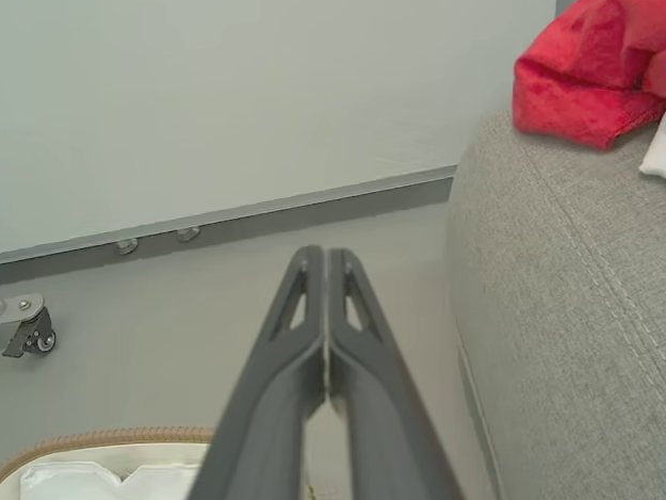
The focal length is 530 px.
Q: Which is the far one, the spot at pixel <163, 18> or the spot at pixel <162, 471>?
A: the spot at pixel <163, 18>
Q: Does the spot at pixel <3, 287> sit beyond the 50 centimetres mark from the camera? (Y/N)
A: Y
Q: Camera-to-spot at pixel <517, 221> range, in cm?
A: 31.8 centimetres
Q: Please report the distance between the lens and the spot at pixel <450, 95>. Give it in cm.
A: 67.3 centimetres
